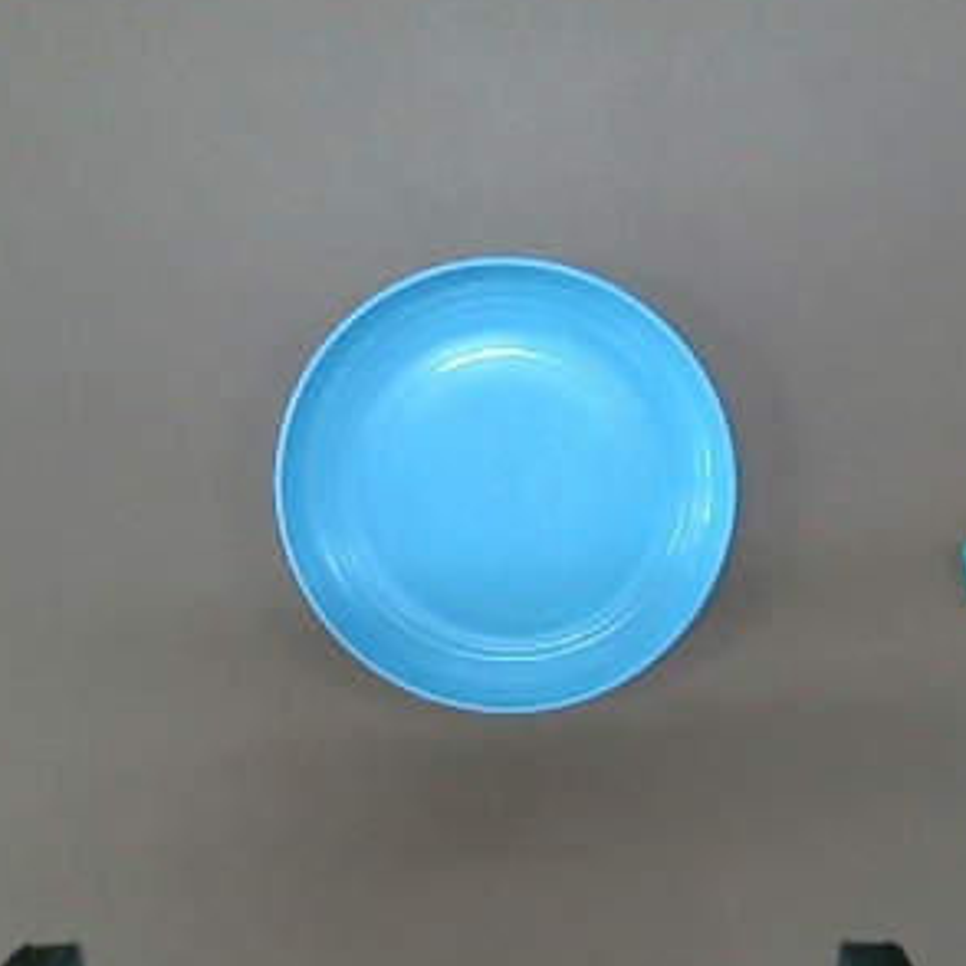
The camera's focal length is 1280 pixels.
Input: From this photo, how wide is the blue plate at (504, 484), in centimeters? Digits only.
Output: 19.7
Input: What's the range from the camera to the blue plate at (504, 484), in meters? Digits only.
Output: 0.564
